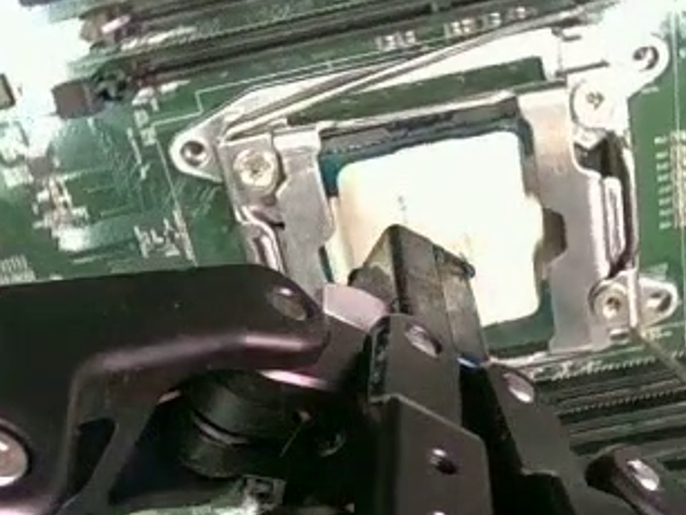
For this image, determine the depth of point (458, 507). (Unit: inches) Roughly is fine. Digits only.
3
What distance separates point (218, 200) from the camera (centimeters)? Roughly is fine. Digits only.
20
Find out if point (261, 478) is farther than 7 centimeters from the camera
Yes
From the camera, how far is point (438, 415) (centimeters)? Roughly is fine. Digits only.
10
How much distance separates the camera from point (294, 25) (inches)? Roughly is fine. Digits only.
7
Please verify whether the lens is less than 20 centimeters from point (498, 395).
Yes
